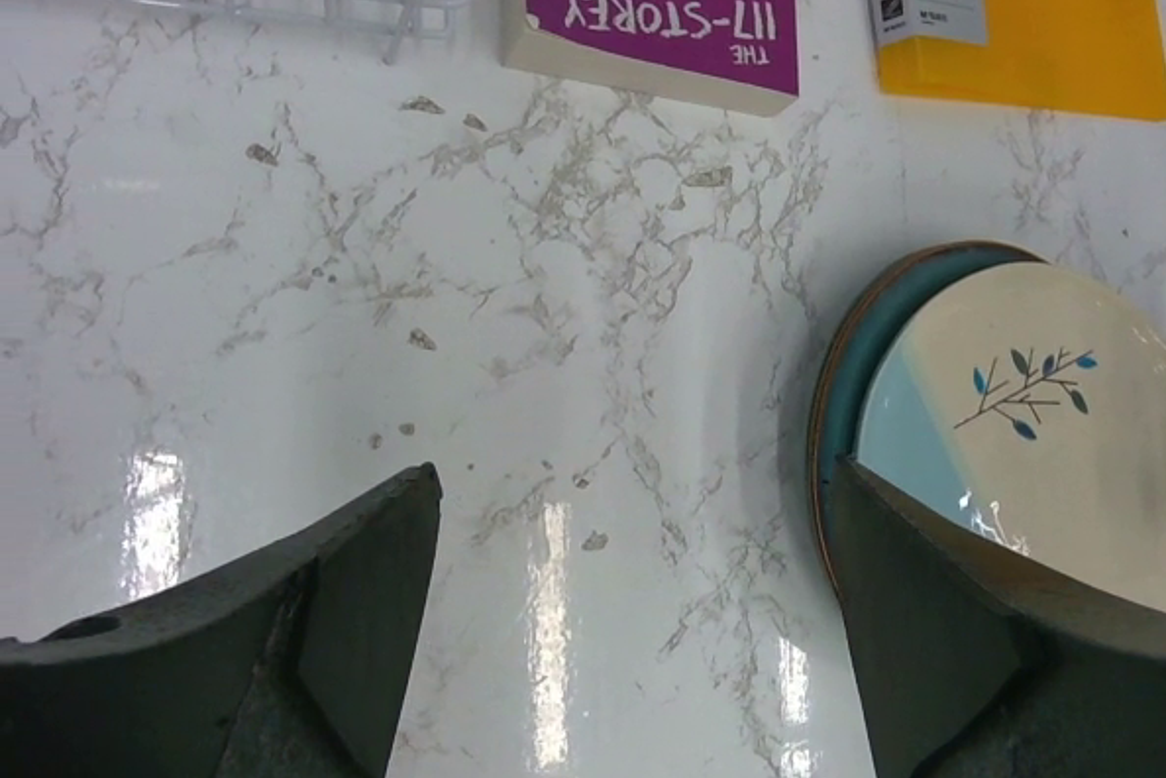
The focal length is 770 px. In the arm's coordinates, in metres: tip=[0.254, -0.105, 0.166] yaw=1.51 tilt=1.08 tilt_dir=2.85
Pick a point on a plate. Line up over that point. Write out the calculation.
Plate: at (1031, 409)
Spot straight below the gripper: (471, 493)
Error right in the picture ≈ 0.248 m
Error up in the picture ≈ 0.038 m
Picture right, in the arm's axes = (cos(yaw), sin(yaw)) = (cos(1.51), sin(1.51)) = (0.061, 0.998)
Picture up, in the arm's axes = (-sin(yaw), cos(yaw)) = (-0.998, 0.061)
Move = error right · picture right + error up · picture up = 0.248 · (0.061, 0.998) + 0.038 · (-0.998, 0.061) = (-0.023, 0.250) m
Goal = tip + move = (0.254, -0.105) + (-0.023, 0.250) = (0.231, 0.145) m
Distance to move = √((-0.023)² + 0.250²) = 0.251 m
Lined up before the move (within 0.02 m)? 0.251 ≥ 0.02, so no
